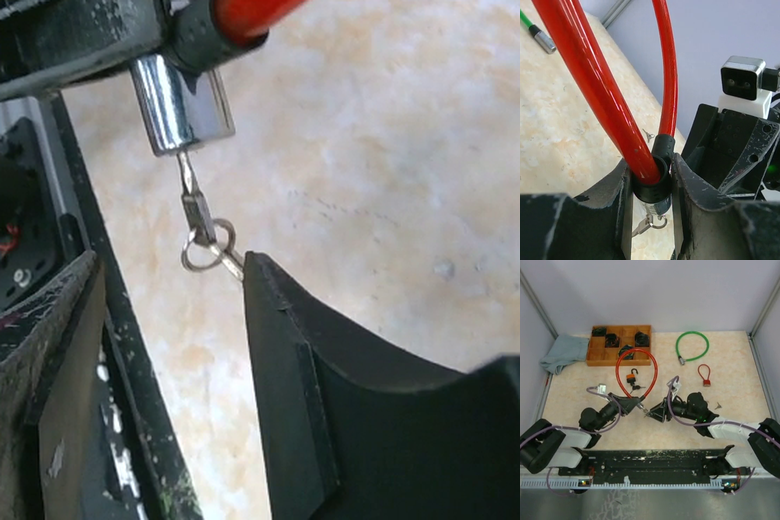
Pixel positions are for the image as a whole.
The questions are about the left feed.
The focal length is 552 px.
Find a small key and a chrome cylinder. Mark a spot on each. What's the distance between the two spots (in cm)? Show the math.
Small key: at (199, 215), depth ≈ 15.4 cm
Chrome cylinder: at (183, 105), depth ≈ 14.9 cm
Gap across the image ≈ 3.0 cm
Depth gap = 15.4 − 14.9 = 0.5 cm
Total distance = √(gap across the image² + depth gap²) = √(3.0² + 0.5²) = 3.0 cm
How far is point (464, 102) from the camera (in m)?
0.27
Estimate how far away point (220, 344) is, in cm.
30.4
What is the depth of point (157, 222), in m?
0.38
